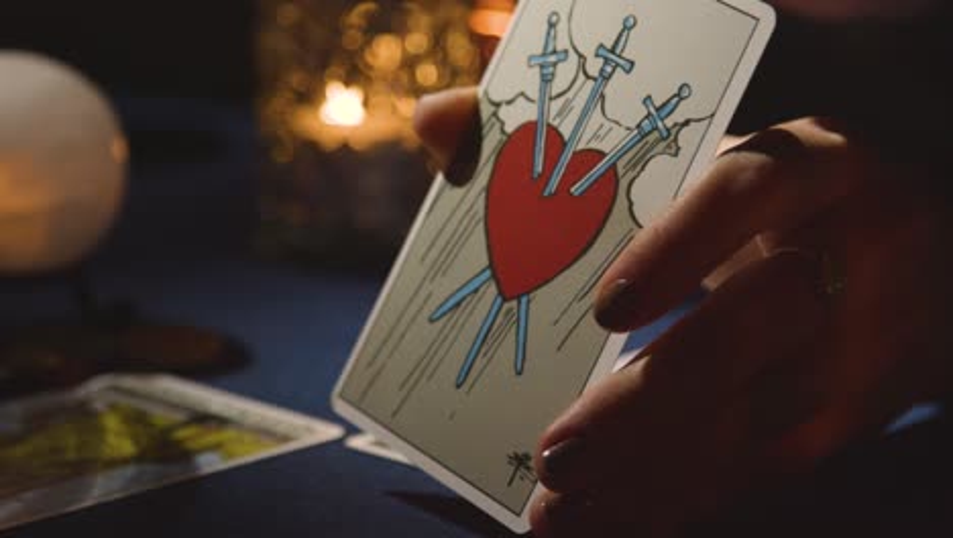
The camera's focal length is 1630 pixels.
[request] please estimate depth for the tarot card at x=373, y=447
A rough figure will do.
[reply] approx. 36 centimeters
